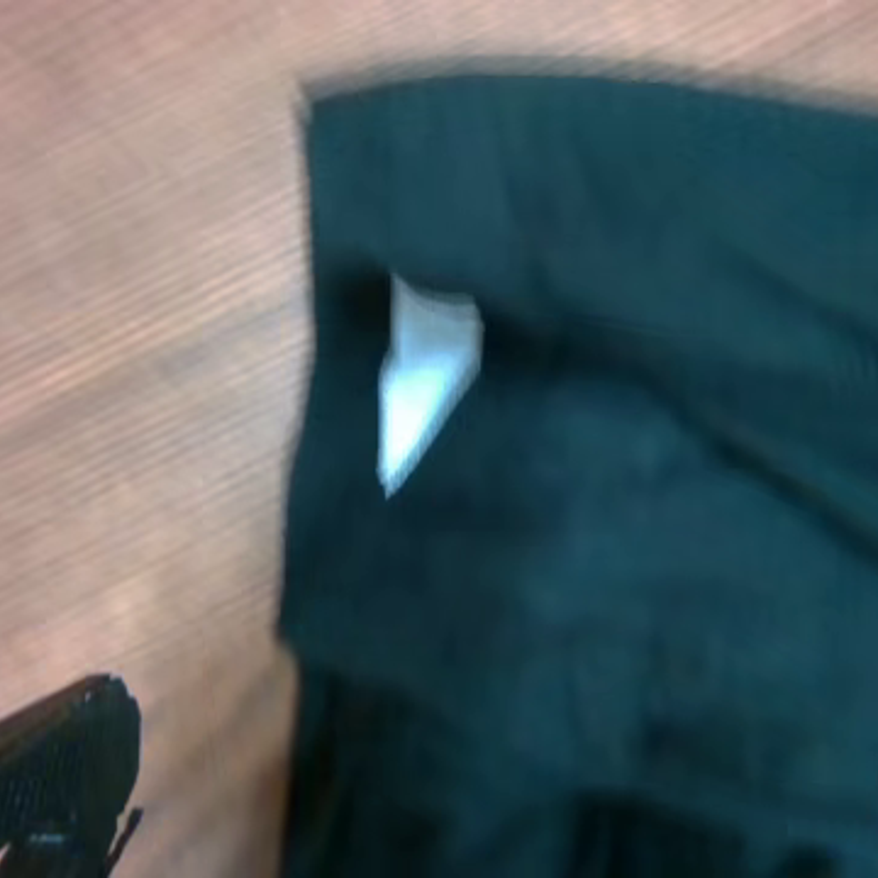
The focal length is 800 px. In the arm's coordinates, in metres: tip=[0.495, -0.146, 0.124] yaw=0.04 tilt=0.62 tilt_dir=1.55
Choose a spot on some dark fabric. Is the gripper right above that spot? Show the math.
Dark fabric: at (859, 459)
Spot straight below the gripper: (494, 636)
Offset right in the picture ≈ 0.107 m
Offset up in the picture ≈ 0.052 m
Picture right, in the arm's axes = (cos(yaw), sin(yaw)) = (cos(0.04), sin(0.04)) = (0.999, 0.040)
Picture up, in the arm's axes = (-sin(yaw), cos(yaw)) = (-0.040, 0.999)
Move = offset right × picture right + offset up × picture up = 0.107 × (0.999, 0.040) + 0.052 × (-0.040, 0.999) = (0.105, 0.056) m
New position = tip + move = (0.495, -0.146) + (0.105, 0.056) = (0.600, -0.090) m
Length of the move = √(0.105² + 0.056²) = 0.119 m
Lined up (within 0.02 m)? 0.119 ≥ 0.02, so no
